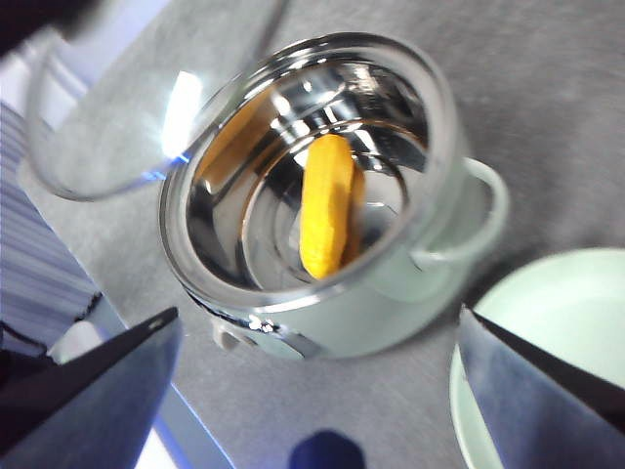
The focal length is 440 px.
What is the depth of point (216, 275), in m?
0.33
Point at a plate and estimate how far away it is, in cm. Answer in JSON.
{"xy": [547, 323], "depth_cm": 32.4}
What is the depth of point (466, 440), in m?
0.30
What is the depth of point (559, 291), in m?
0.32
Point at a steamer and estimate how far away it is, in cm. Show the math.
Location: (381, 310)
Edges: (188, 291), (459, 121)
Apparent size = √((459 - 188)² + (291 - 121)²) = 320 px
True size ≈ 21.2 cm
Distance from the camera = focal length · true size / apparent size = 440 · 21.2 / 320 = 29.1 cm
